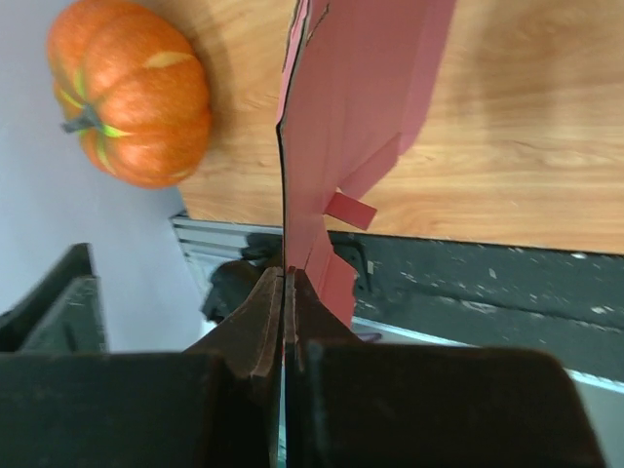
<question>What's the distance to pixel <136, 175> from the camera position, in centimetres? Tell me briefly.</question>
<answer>Along the camera's viewing axis, pixel <136, 175> is 47.6cm out.</answer>
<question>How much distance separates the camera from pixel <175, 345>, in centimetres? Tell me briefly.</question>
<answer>In this image, the depth of pixel <175, 345> is roughly 77.2cm.</answer>
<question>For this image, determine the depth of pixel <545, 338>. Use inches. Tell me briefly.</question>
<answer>Pixel <545, 338> is at a depth of 15.1in.</answer>
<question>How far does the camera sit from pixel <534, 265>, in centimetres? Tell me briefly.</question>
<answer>Along the camera's viewing axis, pixel <534, 265> is 36.1cm out.</answer>
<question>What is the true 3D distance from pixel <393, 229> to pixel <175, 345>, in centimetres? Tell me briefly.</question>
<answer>Measured point to point, pixel <393, 229> and pixel <175, 345> are 52.2cm apart.</answer>
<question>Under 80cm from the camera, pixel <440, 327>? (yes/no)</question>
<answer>Yes</answer>
